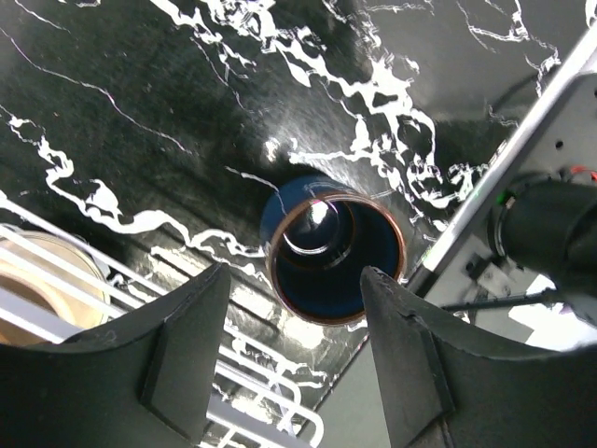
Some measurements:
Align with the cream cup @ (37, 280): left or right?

In this image, the cream cup @ (37, 280) sits on the gripper's left.

